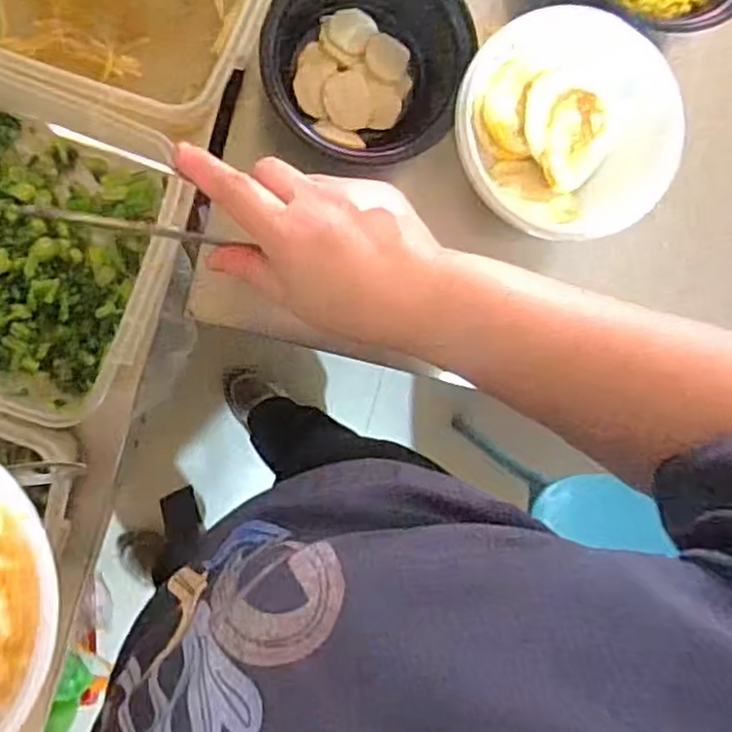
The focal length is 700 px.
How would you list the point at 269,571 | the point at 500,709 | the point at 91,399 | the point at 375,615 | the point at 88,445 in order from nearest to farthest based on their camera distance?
the point at 500,709, the point at 375,615, the point at 269,571, the point at 91,399, the point at 88,445

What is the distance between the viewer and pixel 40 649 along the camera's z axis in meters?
0.30

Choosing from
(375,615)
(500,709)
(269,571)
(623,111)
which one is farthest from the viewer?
(623,111)

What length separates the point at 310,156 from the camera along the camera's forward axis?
1.967 ft

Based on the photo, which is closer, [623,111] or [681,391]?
[681,391]

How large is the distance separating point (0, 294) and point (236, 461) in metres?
0.79

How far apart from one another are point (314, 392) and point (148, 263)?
86.9cm

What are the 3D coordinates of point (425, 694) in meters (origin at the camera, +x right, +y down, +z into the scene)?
(0.015, 0.100, 0.235)

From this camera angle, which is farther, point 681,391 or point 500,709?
point 681,391

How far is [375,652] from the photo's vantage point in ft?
0.81

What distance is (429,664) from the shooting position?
24.2cm

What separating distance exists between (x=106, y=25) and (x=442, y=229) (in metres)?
0.33

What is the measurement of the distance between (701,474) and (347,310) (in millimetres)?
161

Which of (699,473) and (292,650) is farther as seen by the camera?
(699,473)

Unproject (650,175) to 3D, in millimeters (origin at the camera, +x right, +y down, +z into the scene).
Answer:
(217, -154, 589)

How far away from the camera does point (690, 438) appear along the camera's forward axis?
33.5 cm

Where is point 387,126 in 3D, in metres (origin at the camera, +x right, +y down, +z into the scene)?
(0.015, -0.202, 0.577)

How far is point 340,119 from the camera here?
569 millimetres

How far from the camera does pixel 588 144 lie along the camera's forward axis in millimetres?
603

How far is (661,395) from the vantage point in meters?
0.34

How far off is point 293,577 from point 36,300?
328 mm

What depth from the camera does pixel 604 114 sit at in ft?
1.96

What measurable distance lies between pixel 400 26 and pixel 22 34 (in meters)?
0.31
